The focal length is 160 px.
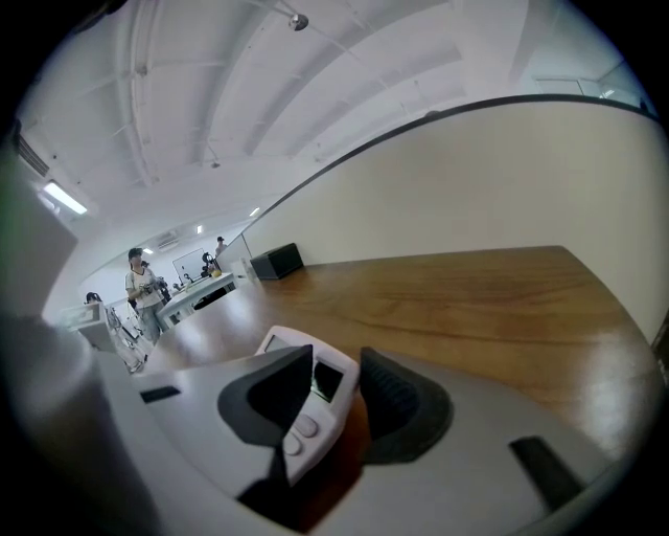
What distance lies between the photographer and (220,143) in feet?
8.452

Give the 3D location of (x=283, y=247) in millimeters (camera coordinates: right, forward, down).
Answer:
(-188, 549, -73)

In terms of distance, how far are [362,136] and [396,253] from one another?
512.3 centimetres

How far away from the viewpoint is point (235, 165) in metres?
3.529

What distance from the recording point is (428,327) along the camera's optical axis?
143 millimetres

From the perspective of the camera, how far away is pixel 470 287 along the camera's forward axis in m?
0.167

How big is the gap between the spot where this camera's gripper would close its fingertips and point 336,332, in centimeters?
8.5

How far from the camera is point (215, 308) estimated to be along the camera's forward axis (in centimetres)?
46.0

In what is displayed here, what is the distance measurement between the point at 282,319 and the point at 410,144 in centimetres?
39.1

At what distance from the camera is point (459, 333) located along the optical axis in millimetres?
120

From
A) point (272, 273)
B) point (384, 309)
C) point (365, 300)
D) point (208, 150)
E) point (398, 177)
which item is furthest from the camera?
point (208, 150)

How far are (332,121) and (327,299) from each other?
4643 millimetres

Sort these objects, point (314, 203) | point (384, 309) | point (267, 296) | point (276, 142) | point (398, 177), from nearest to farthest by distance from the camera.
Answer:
1. point (384, 309)
2. point (398, 177)
3. point (267, 296)
4. point (314, 203)
5. point (276, 142)

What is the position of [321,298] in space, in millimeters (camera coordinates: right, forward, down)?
(-27, 285, 57)

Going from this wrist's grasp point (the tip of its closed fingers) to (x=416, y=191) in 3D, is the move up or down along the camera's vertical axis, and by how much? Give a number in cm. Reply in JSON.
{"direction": "up", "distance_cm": 20.0}

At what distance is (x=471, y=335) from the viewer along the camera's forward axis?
0.111 metres

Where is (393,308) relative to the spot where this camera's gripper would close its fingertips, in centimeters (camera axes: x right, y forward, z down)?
(8.1, 8.6, -0.1)

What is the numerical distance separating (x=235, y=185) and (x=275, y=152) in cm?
150.2

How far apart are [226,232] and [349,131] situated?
15.932ft

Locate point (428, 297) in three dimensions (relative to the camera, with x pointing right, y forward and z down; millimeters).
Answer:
(119, 185, 39)

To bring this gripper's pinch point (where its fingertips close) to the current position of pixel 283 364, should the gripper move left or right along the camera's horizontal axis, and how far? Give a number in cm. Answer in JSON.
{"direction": "left", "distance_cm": 2.0}

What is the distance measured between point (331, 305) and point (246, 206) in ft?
17.804

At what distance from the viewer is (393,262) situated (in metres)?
0.331

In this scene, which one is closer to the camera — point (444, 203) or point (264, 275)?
point (444, 203)

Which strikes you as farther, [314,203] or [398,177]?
[314,203]

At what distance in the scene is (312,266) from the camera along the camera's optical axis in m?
0.539

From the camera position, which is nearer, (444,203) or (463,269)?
(463,269)
